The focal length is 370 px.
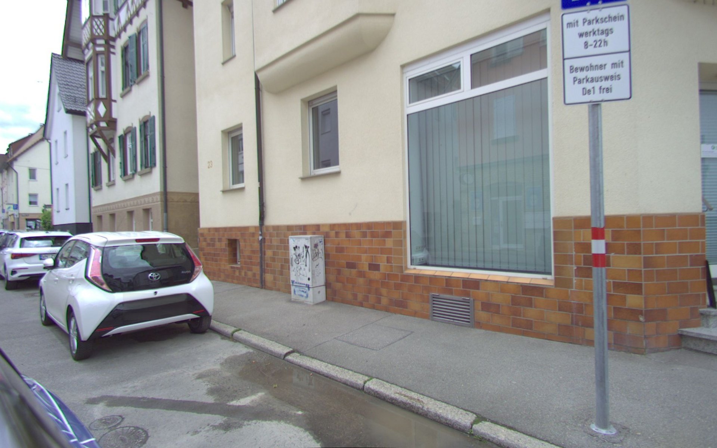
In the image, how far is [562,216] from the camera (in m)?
3.94

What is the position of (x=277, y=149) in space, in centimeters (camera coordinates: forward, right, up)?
(752, -152, 144)

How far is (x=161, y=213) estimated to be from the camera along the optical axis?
1213 centimetres

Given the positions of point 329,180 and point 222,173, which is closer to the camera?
point 329,180

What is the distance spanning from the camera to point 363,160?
231 inches

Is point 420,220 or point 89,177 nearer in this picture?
point 420,220

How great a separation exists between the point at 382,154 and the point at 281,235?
2.83 meters

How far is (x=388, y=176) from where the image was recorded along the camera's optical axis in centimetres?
555

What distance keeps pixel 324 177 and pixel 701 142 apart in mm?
4859

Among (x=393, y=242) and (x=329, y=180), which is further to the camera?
(x=329, y=180)

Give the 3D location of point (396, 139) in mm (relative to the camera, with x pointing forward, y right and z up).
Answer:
(5411, 627, 1175)

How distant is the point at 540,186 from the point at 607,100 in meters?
1.04

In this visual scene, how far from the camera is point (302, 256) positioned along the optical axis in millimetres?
6398

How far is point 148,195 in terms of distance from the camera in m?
12.7

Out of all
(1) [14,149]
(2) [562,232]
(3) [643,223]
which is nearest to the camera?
(3) [643,223]

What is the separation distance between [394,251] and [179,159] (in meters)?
9.93

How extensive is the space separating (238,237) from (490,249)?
223 inches

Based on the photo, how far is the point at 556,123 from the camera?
13.2 ft

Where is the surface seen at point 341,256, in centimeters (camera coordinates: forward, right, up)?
(622, -19, -55)

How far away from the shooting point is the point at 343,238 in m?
6.18

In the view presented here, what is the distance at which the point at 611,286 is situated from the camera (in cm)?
363

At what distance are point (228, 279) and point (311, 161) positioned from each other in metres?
3.71

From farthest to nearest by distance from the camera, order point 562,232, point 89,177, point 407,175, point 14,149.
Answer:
point 14,149 → point 89,177 → point 407,175 → point 562,232
